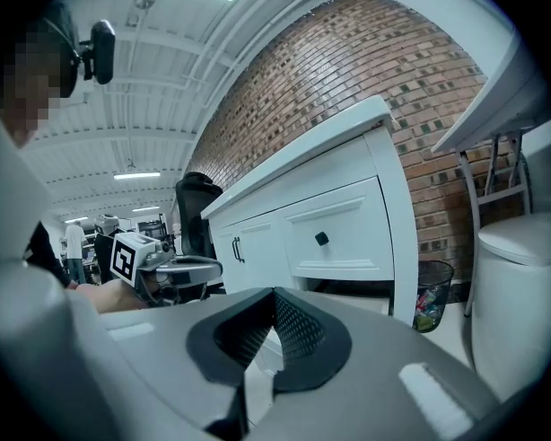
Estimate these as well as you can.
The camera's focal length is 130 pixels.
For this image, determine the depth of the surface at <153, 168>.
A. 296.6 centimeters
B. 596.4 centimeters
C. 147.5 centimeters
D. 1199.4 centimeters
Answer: A. 296.6 centimeters
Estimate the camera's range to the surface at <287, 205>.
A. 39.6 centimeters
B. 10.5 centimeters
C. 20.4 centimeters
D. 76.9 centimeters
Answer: A. 39.6 centimeters
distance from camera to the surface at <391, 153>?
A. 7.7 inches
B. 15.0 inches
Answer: A. 7.7 inches
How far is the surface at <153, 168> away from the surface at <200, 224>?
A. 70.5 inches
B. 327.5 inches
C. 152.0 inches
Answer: C. 152.0 inches
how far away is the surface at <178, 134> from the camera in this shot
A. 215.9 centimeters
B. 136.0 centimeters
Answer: A. 215.9 centimeters
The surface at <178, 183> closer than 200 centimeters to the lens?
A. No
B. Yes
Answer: B. Yes
